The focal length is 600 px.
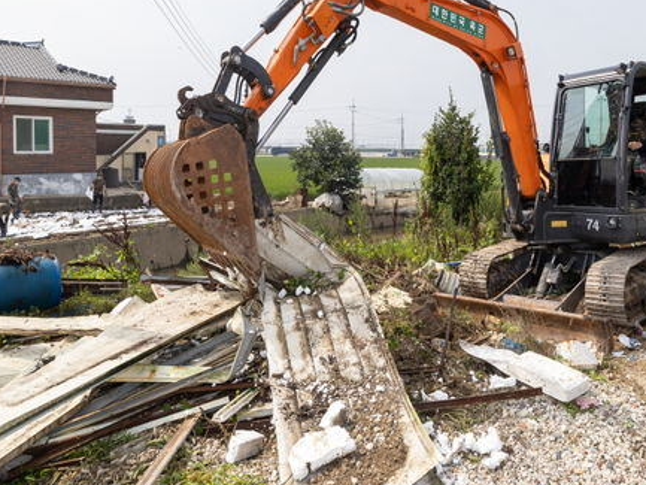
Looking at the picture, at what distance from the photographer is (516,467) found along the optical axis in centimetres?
357

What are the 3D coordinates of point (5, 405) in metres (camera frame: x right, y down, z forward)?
(-2.00, 1.01, 3.92)

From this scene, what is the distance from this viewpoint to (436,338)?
18.2 feet

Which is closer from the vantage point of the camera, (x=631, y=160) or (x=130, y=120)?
(x=631, y=160)

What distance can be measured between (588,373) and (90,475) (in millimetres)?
3815

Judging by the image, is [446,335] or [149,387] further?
[446,335]

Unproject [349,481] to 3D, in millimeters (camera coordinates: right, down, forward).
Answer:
(142, 1236, 3261)

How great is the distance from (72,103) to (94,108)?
796 mm

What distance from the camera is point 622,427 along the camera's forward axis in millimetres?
4016

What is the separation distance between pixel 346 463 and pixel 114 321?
306 cm

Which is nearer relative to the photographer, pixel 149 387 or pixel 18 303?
pixel 149 387

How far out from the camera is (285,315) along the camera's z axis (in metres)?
4.95

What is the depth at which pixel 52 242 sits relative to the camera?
11.6 meters

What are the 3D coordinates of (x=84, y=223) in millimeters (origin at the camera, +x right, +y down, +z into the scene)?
(-5632, -486, 14352)

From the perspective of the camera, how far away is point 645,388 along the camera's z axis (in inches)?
186

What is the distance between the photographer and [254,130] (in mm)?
4919

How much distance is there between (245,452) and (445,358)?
1978 mm

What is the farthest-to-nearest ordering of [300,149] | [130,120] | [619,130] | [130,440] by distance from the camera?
[130,120], [300,149], [619,130], [130,440]

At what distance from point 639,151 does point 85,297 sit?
670cm

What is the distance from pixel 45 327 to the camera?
5.87 metres

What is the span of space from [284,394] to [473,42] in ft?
14.1

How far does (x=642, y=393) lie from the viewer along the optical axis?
4.64 m

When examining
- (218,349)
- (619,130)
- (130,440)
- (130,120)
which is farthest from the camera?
(130,120)
